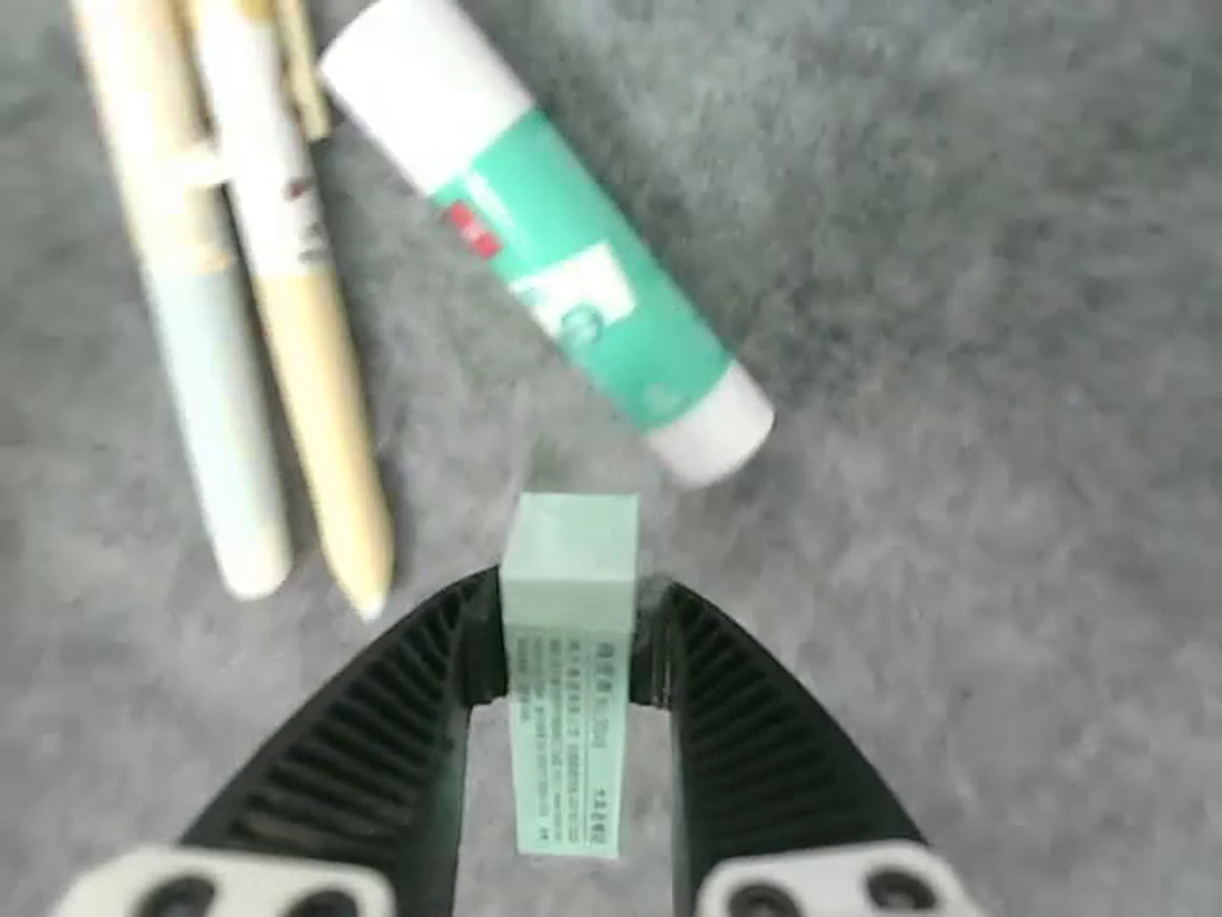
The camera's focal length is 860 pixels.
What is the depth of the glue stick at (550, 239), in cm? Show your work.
Actual span ≈ 2.0 cm
Opposite edges: (505, 280), (605, 192)
Span in pixels = sqrt((605 - 505)^2 + (280 - 192)^2) = 133 px
Distance from the camera = focal length * actual span / span in pixels = 860 * 2.0 / 133 = 12.9 cm
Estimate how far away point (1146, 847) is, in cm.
19.6
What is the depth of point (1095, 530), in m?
0.16
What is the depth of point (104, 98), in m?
0.12
